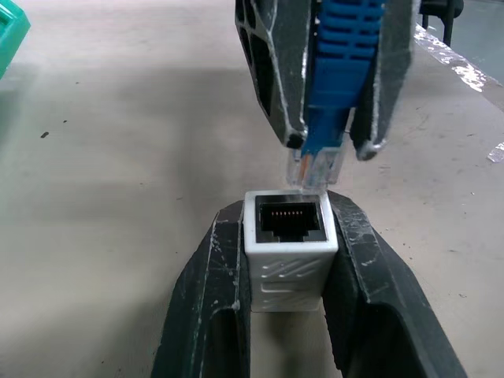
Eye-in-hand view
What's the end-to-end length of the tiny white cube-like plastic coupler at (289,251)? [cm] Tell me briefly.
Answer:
Around 3.2 centimeters long.
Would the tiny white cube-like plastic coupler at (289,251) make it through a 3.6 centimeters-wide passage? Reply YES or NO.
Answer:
YES
